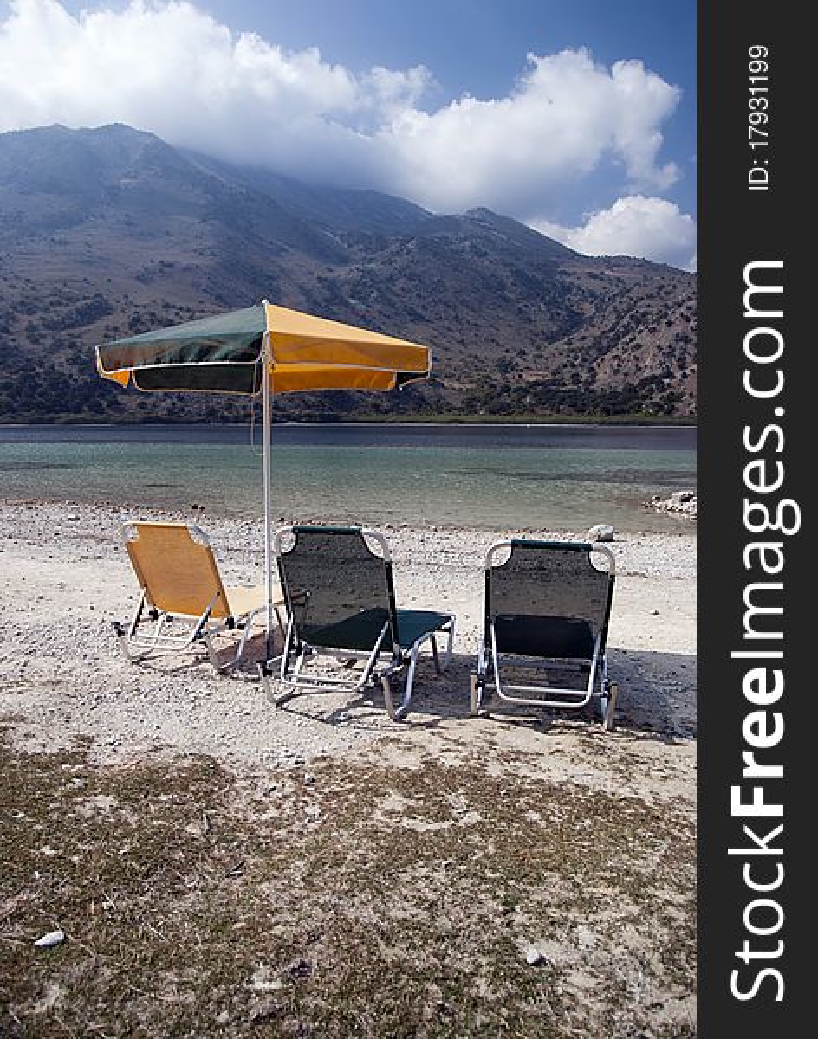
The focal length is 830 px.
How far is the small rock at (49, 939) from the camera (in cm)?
277.1
